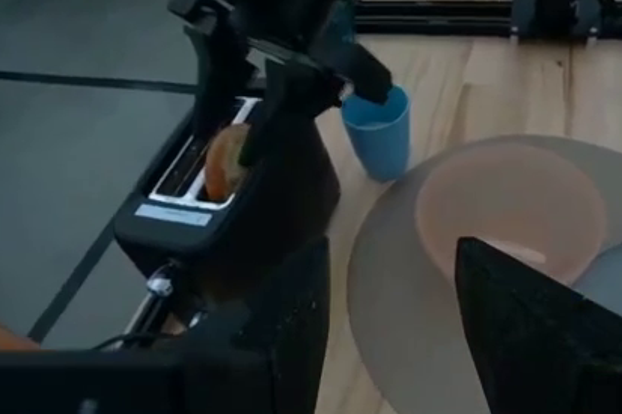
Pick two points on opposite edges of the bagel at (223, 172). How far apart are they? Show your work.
Physical size ~ 6.7 cm
Opposite edges: (221, 199), (228, 125)
Size in pixels = sqrt((228 - 221)**2 + (199 - 125)**2) = 74 px
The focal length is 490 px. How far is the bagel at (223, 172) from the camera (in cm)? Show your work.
Depth = focal length * physical size / size in pixels = 490 * 6.7 / 74 = 44.4 cm
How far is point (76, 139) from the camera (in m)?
2.191
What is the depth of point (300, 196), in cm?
49.4
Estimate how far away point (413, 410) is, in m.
0.423
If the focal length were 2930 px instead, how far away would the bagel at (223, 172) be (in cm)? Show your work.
Depth = focal length * physical size / size in pixels = 2930 * 6.7 / 74 = 265.3 cm
